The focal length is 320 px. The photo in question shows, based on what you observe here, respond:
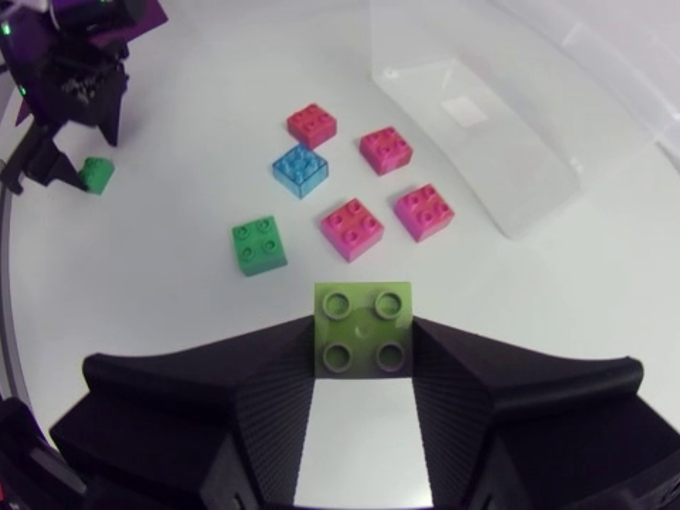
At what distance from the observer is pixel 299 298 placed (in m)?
0.219

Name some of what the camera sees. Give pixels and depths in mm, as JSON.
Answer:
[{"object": "container", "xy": [523, 128], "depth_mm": 290}]

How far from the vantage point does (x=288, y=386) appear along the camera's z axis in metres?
0.071

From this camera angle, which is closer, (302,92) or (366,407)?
(366,407)

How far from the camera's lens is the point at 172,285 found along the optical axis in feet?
0.721

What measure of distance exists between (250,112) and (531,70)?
0.385 meters

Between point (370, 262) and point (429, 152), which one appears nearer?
point (370, 262)

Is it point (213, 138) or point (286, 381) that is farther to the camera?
point (213, 138)

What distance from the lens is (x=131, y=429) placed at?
0.036 meters

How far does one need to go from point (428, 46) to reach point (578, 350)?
0.353 meters

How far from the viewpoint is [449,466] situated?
5.7 cm

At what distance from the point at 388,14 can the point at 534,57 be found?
291mm

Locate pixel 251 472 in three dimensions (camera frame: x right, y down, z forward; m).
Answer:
(-0.017, 0.039, 0.047)

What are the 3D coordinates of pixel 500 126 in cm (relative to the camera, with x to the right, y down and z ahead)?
(16.7, -13.4, 28.9)

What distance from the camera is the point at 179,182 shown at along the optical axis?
0.837ft

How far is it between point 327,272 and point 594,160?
333 millimetres

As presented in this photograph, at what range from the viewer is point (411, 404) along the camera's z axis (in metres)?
0.191

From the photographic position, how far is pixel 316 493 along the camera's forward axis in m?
0.167
